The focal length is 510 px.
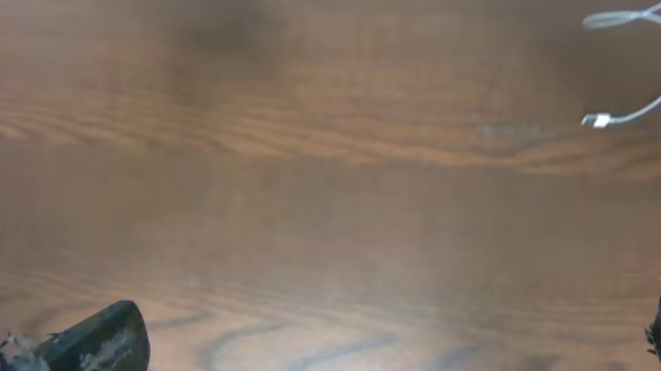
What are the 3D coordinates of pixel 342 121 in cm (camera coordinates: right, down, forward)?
(1.5, -7.4, 58.5)

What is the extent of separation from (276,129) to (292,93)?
4.8 cm

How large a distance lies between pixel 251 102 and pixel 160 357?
29.7cm

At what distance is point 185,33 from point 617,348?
61.1 cm

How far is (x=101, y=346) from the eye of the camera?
0.281 feet

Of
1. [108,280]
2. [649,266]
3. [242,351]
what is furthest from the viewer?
[108,280]

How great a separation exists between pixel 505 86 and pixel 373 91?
0.150 m

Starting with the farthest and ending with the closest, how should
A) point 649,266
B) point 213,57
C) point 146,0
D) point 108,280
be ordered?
1. point 146,0
2. point 213,57
3. point 108,280
4. point 649,266

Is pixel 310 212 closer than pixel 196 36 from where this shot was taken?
Yes

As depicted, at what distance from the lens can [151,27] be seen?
0.678m

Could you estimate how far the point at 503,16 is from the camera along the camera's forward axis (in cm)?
57.3

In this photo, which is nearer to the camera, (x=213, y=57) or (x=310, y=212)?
(x=310, y=212)

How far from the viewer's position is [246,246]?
57.4 cm

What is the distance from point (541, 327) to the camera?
484mm

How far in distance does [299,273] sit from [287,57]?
0.260 m

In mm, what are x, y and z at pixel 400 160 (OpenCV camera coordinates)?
(78, -28, 559)

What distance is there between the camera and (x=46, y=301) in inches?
24.08

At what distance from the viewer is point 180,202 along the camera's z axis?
605 mm

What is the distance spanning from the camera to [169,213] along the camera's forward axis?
0.604 metres

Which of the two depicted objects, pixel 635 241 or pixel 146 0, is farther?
pixel 146 0

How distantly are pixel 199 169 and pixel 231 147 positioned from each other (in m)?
0.044

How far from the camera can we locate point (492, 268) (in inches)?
19.99

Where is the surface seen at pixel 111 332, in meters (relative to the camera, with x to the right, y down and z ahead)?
(-0.036, 0.024, 0.089)
